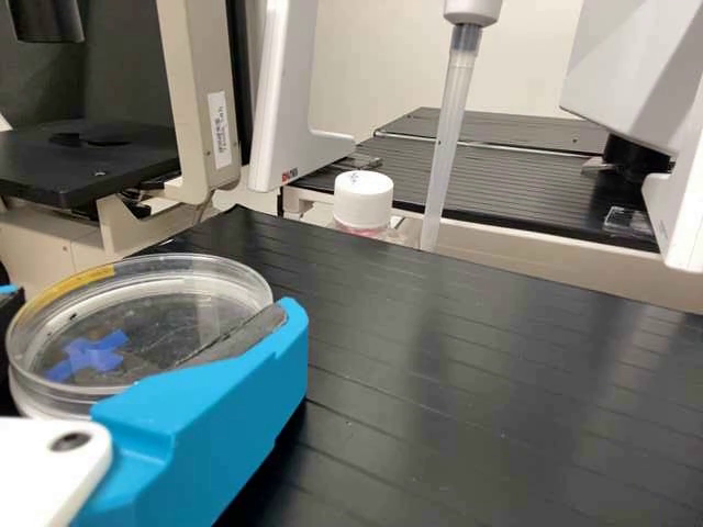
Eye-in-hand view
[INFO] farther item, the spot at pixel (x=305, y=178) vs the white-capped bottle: the spot at pixel (x=305, y=178)
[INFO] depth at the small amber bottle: no small amber bottle in view
